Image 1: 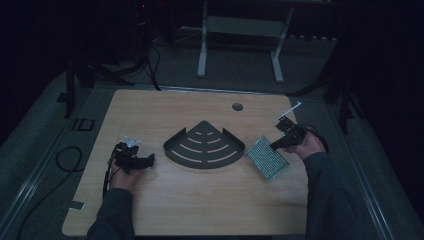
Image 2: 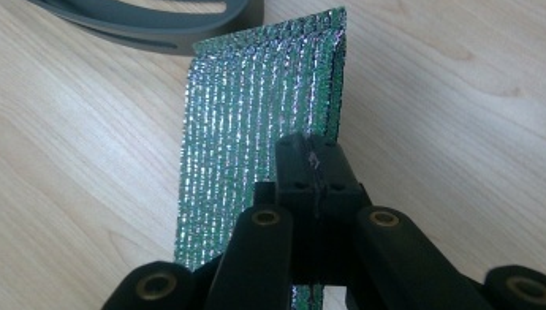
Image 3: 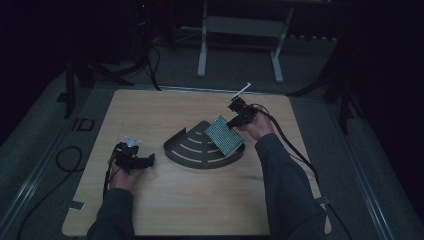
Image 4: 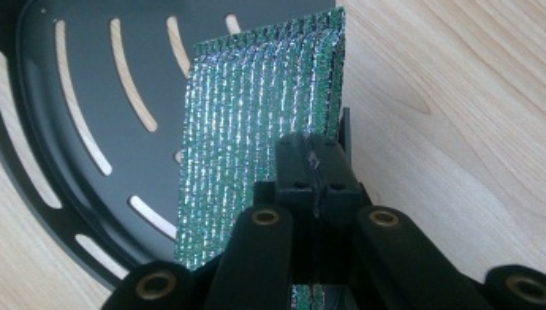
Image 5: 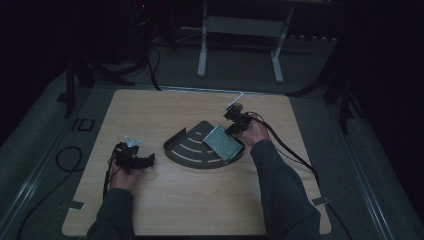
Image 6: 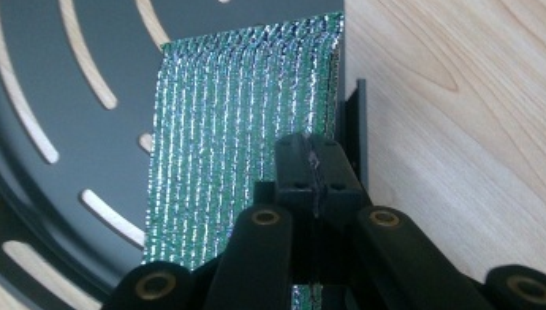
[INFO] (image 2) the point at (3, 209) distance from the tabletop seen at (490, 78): 13in
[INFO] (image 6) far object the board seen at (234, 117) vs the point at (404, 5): The point at (404, 5)
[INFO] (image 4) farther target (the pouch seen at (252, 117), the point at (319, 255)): The pouch seen at (252, 117)
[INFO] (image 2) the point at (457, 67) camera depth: 8in
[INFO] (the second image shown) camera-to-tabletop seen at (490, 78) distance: 8in
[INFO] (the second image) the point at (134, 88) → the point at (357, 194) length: 7in
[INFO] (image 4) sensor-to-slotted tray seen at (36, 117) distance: 9in
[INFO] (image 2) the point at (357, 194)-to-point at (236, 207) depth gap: 3in
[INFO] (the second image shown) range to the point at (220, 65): 6in
